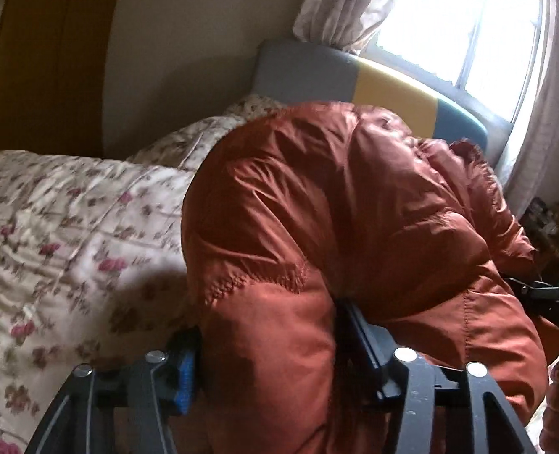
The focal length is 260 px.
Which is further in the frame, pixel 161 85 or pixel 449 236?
pixel 161 85

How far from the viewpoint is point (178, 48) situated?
102.4 centimetres

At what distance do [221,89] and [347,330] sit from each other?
1.317m

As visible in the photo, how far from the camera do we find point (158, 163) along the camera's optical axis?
1.972 ft

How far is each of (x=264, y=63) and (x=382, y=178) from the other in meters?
0.940

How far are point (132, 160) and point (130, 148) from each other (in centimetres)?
91.6

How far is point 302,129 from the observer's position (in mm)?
125

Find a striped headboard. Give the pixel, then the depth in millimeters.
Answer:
(373, 83), 850 millimeters

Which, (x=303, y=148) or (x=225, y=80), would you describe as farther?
(x=225, y=80)

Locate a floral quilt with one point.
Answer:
(37, 230)

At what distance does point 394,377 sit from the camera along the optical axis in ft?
0.215

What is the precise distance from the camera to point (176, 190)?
0.336 meters

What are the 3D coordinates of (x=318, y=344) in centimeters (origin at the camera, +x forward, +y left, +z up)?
(9.0, -1.5, -4.4)

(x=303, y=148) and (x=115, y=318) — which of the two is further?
(x=115, y=318)

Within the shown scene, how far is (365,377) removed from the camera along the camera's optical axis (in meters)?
0.072

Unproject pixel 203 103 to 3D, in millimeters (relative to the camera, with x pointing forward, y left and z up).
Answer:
(1189, 390, 640)

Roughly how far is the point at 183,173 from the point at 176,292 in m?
0.235

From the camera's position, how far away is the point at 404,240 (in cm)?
11.4

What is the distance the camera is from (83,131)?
1088mm

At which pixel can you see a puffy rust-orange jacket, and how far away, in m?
(323, 222), 0.113 m
